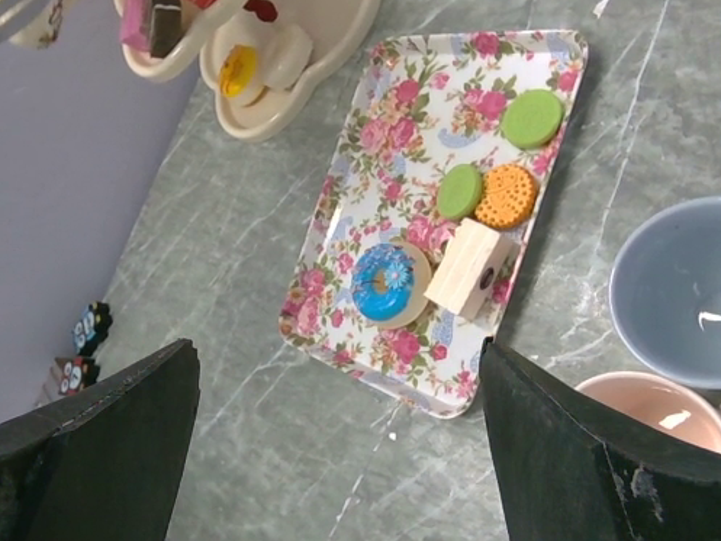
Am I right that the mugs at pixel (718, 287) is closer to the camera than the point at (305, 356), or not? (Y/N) Y
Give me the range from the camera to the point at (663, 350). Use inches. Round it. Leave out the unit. 11
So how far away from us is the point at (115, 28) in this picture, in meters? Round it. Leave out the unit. 0.71
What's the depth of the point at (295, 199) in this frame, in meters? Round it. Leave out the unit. 0.58
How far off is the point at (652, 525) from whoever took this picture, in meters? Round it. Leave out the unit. 0.06
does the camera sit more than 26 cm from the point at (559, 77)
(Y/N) Y
